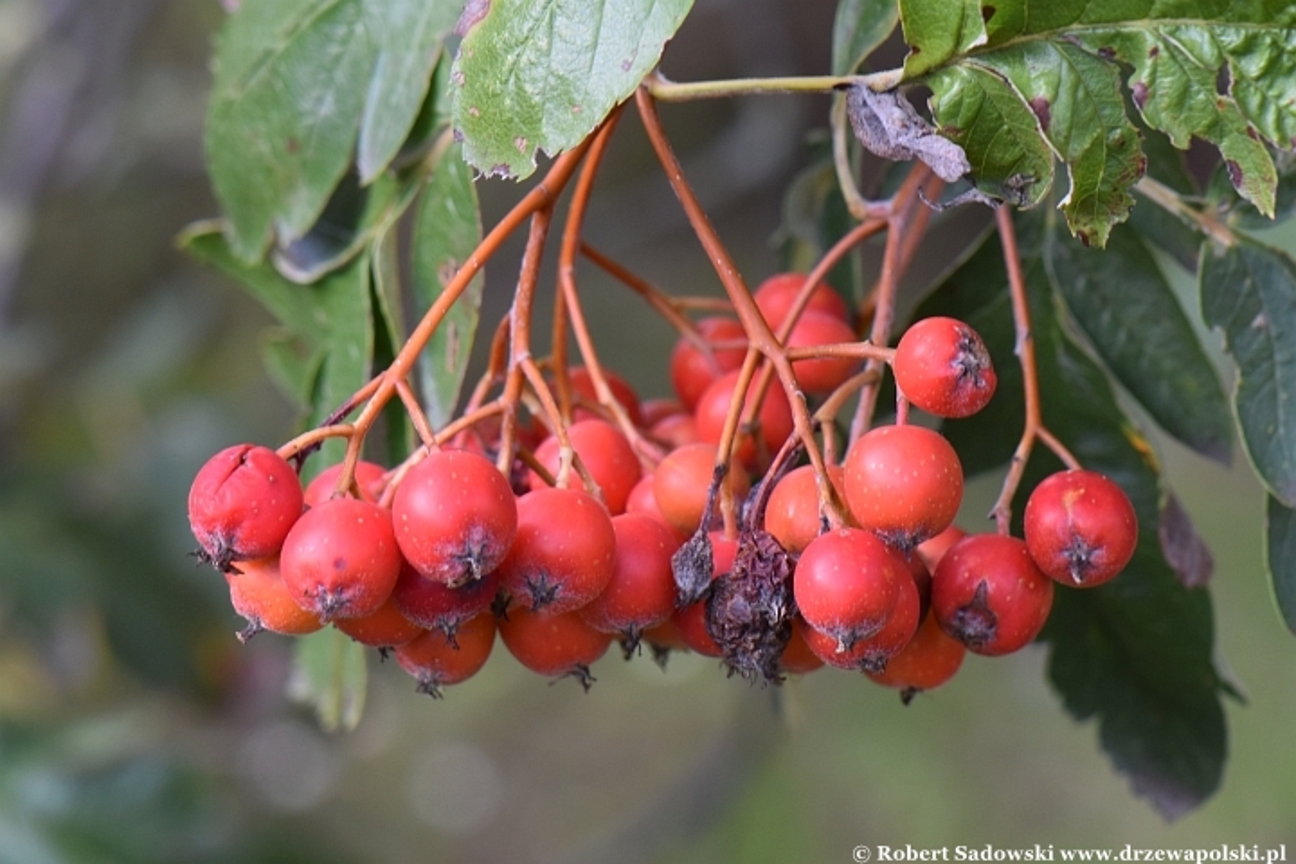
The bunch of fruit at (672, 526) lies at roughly 169 mm from the camera.
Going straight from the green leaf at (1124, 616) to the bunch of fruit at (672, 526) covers 64 mm.
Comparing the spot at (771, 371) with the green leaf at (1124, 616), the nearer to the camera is the spot at (771, 371).
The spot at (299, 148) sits 207 mm from the camera.
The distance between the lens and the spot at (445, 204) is 192 mm.
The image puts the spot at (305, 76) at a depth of 207 mm.
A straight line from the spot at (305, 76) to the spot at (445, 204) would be 27 mm long.
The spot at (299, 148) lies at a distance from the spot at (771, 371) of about 67 mm.
